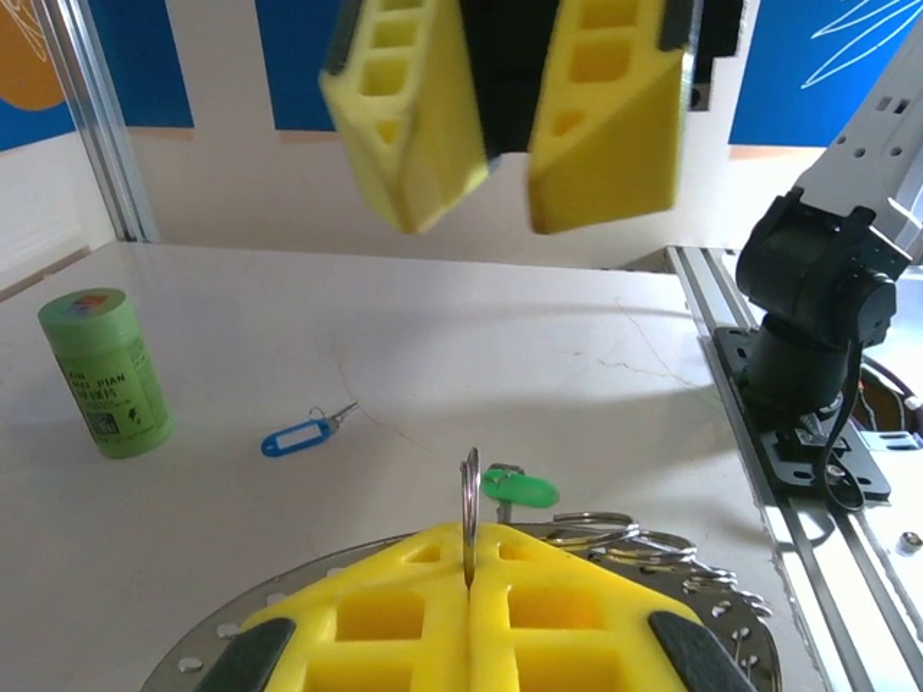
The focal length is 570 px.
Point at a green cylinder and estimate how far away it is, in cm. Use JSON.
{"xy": [91, 327], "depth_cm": 33.8}
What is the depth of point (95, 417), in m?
0.37
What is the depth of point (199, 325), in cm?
54.5
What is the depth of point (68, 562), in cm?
31.5
